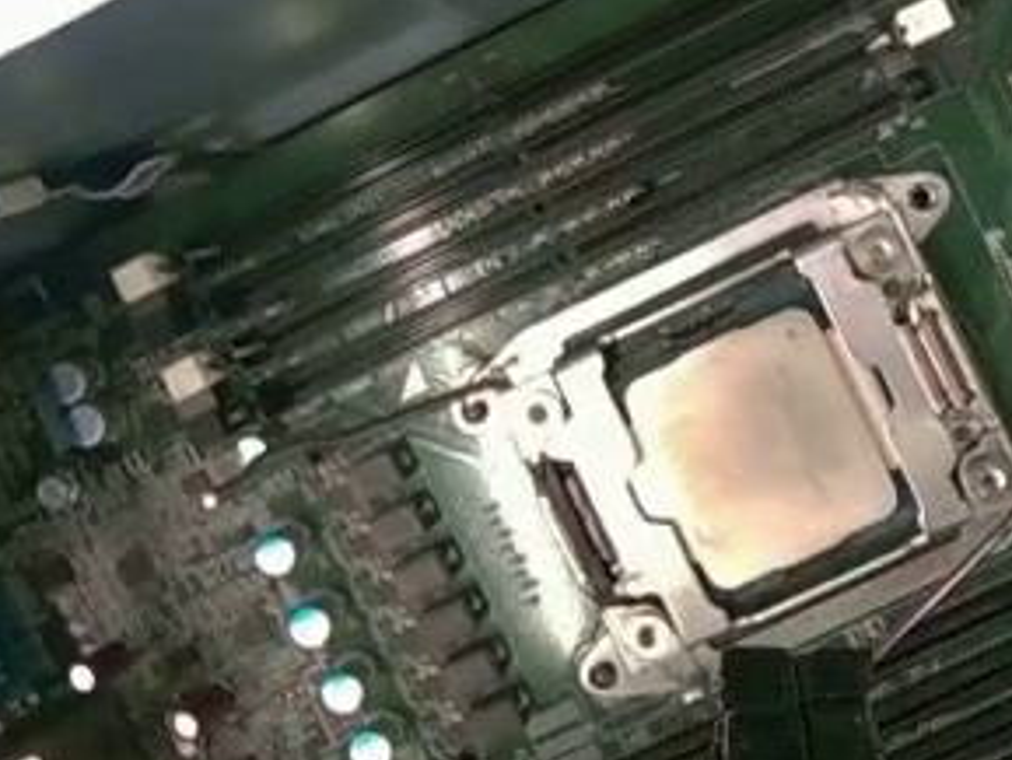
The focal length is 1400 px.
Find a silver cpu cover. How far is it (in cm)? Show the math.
Pixel: (765, 443)
Endpoints: (560, 534), (963, 348)
Apparent span = √((963 - 560)² + (534 - 348)²) = 444 px
Actual span ≈ 8.3 cm
Depth = focal length · actual span / apparent span = 1400 · 8.3 / 444 = 26.2 cm
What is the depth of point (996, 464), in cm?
25.2
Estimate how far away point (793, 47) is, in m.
0.260
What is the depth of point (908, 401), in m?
0.253
